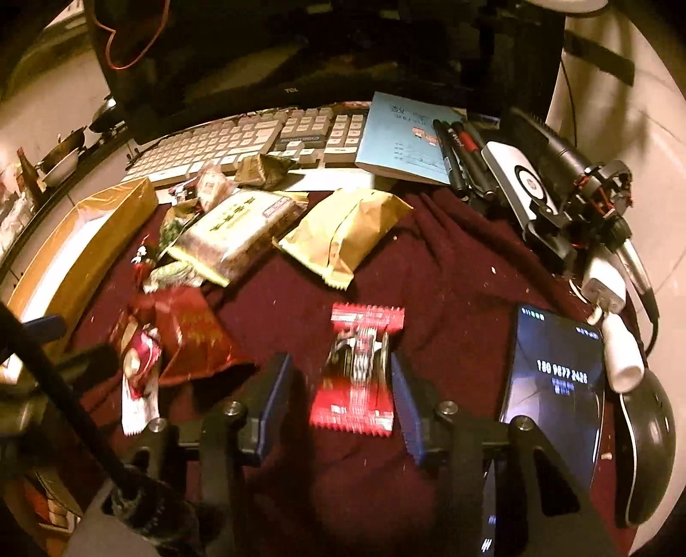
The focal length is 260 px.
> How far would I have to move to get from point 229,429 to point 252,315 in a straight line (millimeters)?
92 millimeters
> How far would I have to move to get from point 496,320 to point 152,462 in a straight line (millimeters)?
169 millimeters
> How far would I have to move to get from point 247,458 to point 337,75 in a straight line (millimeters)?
383 millimeters
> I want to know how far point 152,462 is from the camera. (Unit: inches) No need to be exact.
2 inches
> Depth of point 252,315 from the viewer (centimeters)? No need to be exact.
15 centimeters
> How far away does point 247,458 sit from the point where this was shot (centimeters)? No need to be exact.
6 centimeters
